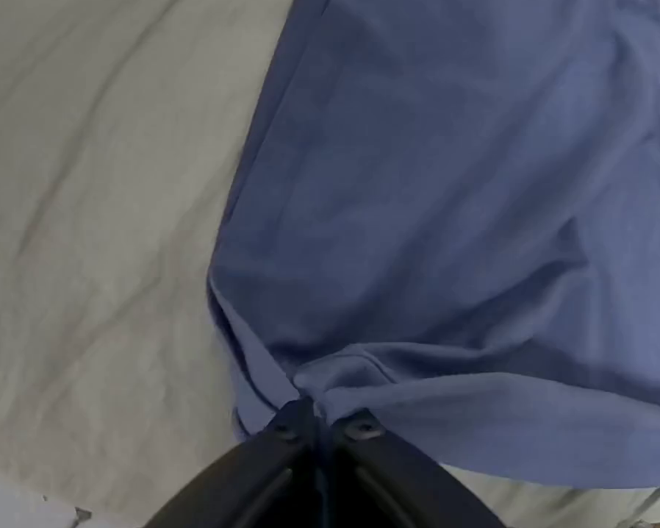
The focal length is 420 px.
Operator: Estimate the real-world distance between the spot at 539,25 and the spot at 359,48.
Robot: around 134 mm
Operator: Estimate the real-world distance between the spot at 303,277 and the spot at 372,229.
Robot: around 38 mm
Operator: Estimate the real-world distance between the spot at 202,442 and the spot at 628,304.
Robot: around 271 mm
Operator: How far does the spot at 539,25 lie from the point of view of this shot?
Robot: around 221 mm
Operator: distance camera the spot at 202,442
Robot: around 166 mm
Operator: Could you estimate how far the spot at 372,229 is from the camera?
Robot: around 189 mm
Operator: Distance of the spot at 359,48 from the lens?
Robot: around 191 mm
